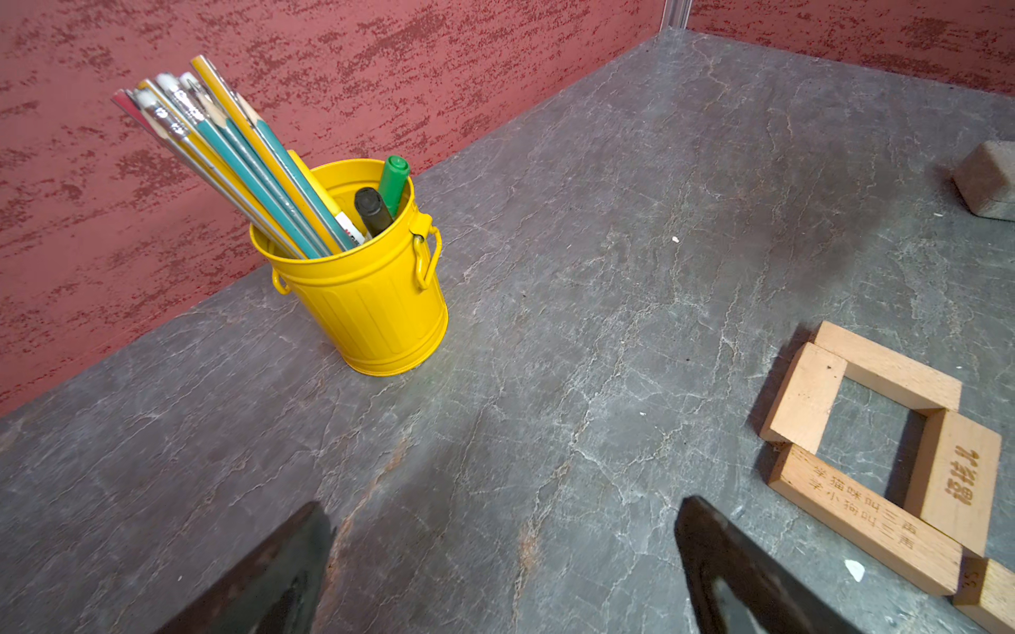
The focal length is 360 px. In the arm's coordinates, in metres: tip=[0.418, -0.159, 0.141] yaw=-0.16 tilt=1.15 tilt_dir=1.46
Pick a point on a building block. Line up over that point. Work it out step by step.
Building block: at (805, 399)
Where the gripper would land: (528, 571)
Gap right in the image ≈ 0.179 m
Gap up in the image ≈ 0.082 m
Image right, in the arm's axes = (cos(yaw), sin(yaw)) = (cos(-0.16), sin(-0.16)) = (0.987, -0.159)
Image up, in the arm's axes = (-sin(yaw), cos(yaw)) = (0.159, 0.987)
Move = gap right × image right + gap up × image up = 0.179 × (0.987, -0.159) + 0.082 × (0.159, 0.987) = (0.190, 0.052) m
Goal = tip + move = (0.418, -0.159) + (0.190, 0.052) = (0.608, -0.107) m
Distance to move = √(0.190² + 0.052²) = 0.197 m
Lined up already (within 0.02 m)? 0.197 ≥ 0.02, so no
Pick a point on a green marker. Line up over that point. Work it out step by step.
Green marker: at (396, 166)
Where the gripper would land: (528, 571)
Gap right in the image ≈ -0.063 m
Gap up in the image ≈ 0.172 m
Image right, in the arm's axes = (cos(yaw), sin(yaw)) = (cos(-0.16), sin(-0.16)) = (0.987, -0.159)
Image up, in the arm's axes = (-sin(yaw), cos(yaw)) = (0.159, 0.987)
Move = gap right × image right + gap up × image up = -0.063 × (0.987, -0.159) + 0.172 × (0.159, 0.987) = (-0.035, 0.180) m
Goal = tip + move = (0.418, -0.159) + (-0.035, 0.180) = (0.383, 0.021) m
Distance to move = √((-0.035)² + 0.180²) = 0.183 m
Lined up already (within 0.02 m)? 0.183 ≥ 0.02, so no
